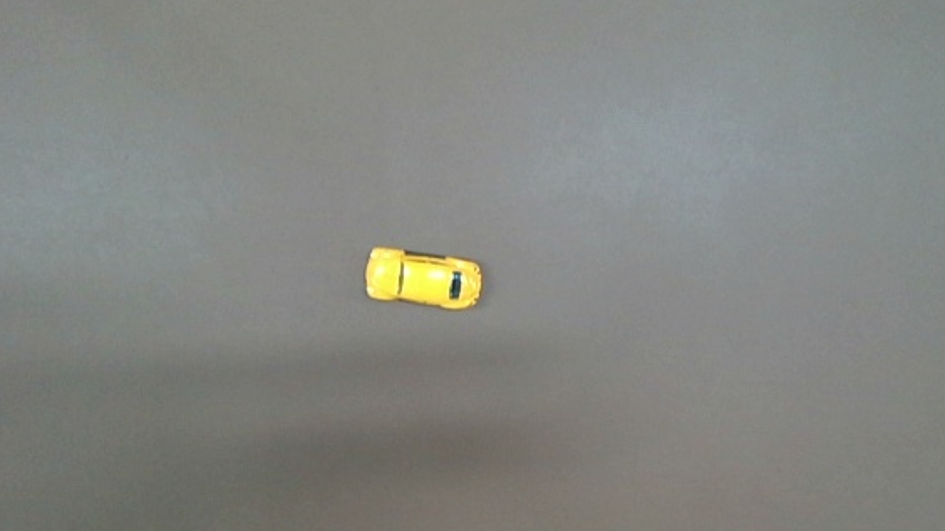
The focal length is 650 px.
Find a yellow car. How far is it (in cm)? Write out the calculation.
Pixel: (421, 280)
Opposite edges: (365, 271), (483, 286)
Apparent span = sqrt((483 - 365)^2 + (286 - 271)^2) = 119 px
True span: about 10.5 cm
Distance from the camera = focal length * true span / apparent span = 650 * 10.5 / 119 = 57.4 cm
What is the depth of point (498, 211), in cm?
59.8
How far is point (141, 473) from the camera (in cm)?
65.3
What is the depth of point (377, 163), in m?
0.596
